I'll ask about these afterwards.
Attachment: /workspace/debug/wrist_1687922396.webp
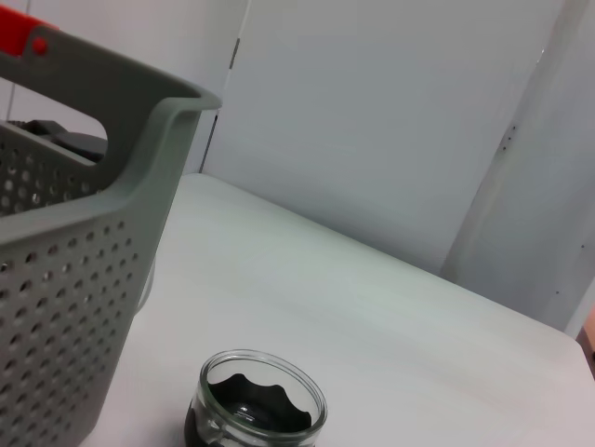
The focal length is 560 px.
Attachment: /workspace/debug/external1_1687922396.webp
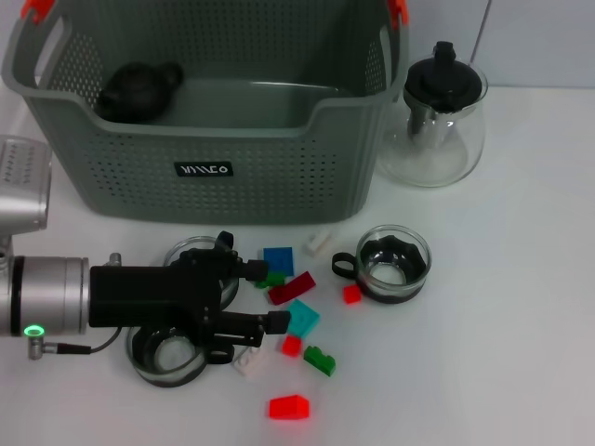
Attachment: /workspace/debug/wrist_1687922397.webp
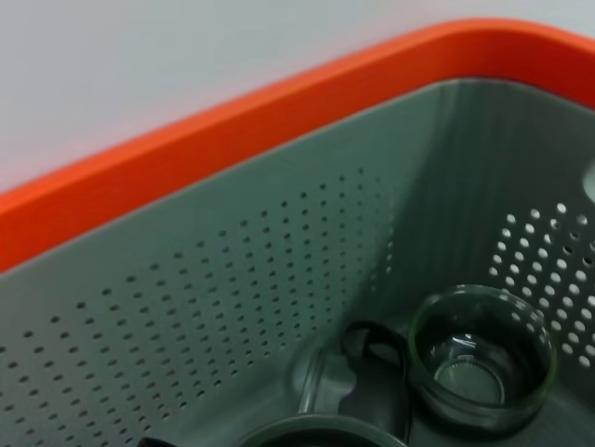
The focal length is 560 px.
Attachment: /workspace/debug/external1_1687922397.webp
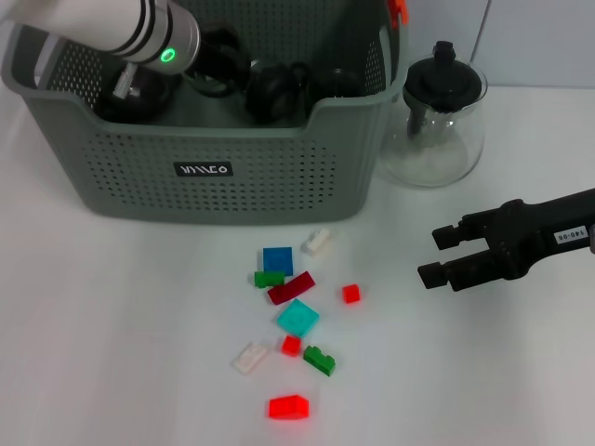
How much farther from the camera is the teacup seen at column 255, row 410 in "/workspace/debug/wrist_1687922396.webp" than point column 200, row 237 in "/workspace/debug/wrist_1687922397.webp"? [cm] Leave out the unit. 12.1
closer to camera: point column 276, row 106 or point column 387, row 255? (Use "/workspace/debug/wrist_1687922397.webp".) point column 276, row 106
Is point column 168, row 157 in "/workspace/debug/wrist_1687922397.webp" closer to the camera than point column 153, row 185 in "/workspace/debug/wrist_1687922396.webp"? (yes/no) Yes
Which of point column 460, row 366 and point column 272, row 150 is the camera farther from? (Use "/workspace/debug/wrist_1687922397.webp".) point column 460, row 366
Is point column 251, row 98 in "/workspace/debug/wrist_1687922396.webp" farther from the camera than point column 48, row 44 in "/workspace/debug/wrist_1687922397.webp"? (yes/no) Yes
